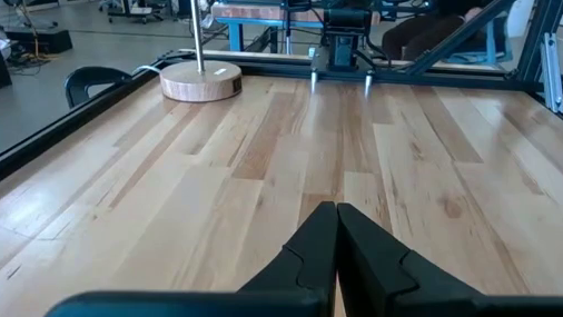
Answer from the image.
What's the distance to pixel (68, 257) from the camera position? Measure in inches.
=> 12 in
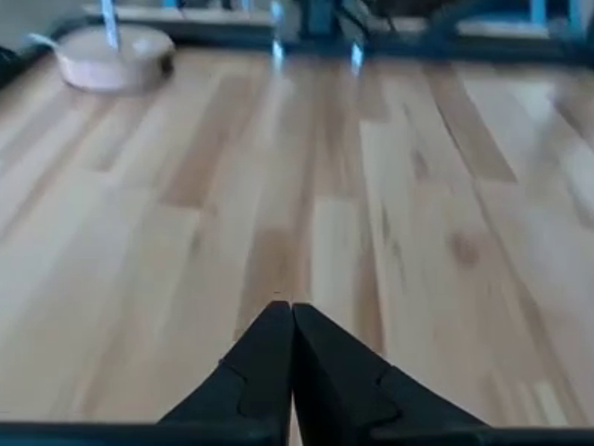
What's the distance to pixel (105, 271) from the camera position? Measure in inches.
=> 12 in
